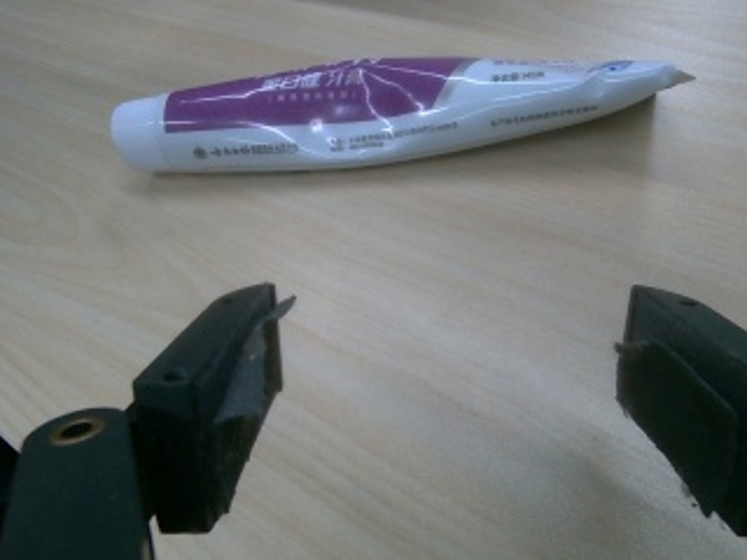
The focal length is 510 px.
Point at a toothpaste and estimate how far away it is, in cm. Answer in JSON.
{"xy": [377, 108], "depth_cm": 17.5}
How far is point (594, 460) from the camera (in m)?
0.126
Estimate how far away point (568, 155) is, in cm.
18.0
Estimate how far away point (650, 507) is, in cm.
11.9
